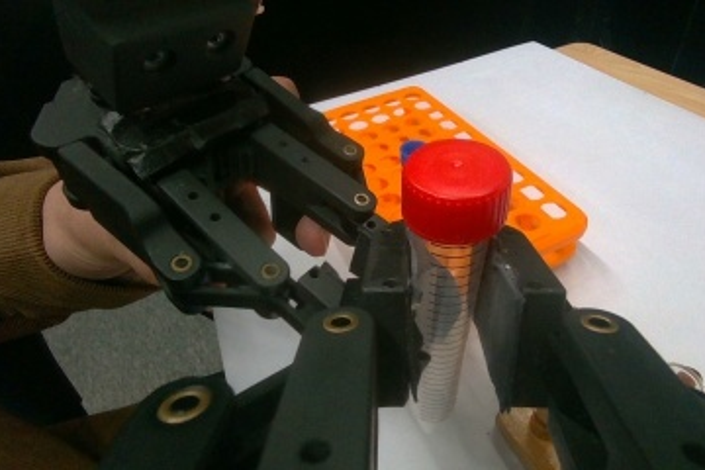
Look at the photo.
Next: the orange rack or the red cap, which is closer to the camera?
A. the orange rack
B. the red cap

B

